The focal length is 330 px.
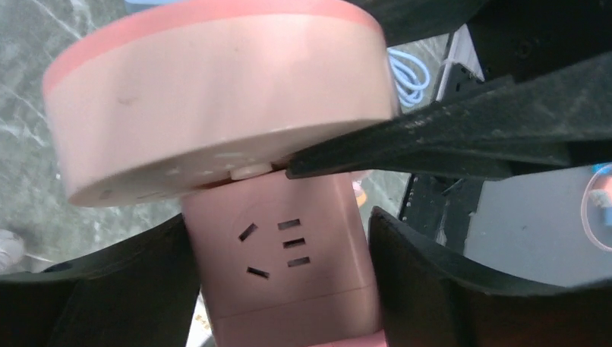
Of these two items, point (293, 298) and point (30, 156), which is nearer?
point (293, 298)

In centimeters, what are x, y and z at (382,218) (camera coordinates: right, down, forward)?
(2.8, 1.7, 12.2)

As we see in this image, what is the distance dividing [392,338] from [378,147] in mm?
54

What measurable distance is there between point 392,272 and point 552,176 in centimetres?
64.6

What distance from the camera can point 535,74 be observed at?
104 mm

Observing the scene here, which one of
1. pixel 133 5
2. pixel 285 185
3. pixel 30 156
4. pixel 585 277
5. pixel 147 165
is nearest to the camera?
pixel 147 165

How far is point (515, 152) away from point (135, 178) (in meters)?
0.10

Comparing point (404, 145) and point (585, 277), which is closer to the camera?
point (404, 145)

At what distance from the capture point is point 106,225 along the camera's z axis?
0.30 meters

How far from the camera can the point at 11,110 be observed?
28.8cm

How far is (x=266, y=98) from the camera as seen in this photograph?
6.1cm

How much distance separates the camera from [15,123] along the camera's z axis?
28.7 centimetres

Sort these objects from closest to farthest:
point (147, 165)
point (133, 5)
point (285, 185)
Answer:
point (147, 165) → point (285, 185) → point (133, 5)

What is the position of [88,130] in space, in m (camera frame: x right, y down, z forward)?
(-0.043, -0.008, 0.063)

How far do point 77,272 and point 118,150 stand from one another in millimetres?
26

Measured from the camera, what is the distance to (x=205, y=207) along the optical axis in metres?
0.11

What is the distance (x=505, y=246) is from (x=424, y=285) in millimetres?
530

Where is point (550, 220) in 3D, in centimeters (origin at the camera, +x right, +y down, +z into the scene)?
(42.3, 8.1, 56.4)

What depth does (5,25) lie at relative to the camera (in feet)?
0.97

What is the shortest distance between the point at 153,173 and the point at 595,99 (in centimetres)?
8.6

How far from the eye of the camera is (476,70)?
0.54 metres

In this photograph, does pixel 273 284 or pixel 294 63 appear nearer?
pixel 294 63

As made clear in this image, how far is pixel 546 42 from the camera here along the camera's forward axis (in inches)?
3.84
